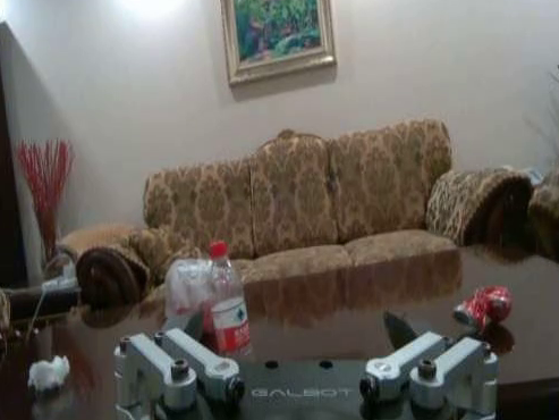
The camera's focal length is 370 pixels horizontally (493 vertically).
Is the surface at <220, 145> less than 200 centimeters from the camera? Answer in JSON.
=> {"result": false}
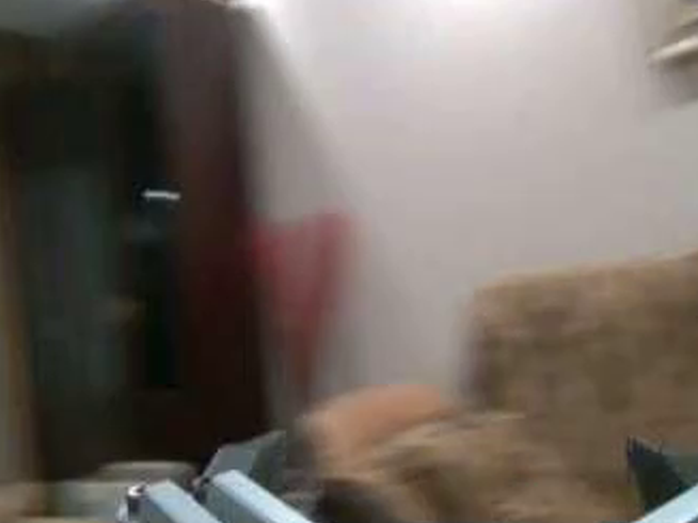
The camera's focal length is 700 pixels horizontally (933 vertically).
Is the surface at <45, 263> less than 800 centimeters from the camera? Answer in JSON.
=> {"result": true}
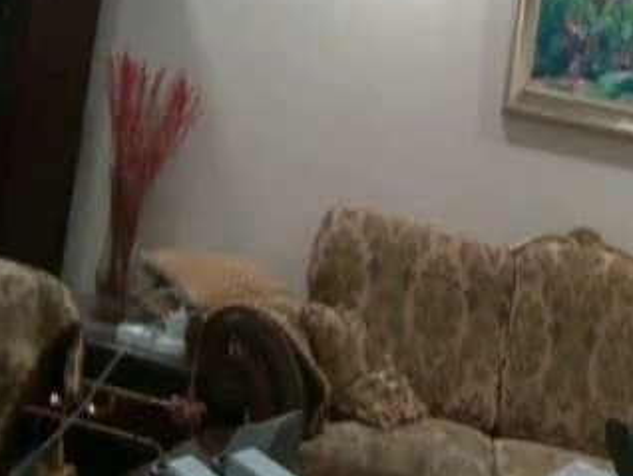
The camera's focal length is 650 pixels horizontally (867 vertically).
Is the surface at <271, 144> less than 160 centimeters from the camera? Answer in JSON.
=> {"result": false}
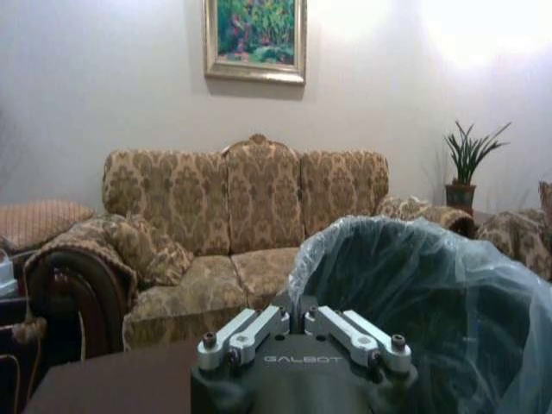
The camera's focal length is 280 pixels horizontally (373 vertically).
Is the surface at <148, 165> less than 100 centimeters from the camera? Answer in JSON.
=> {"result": false}
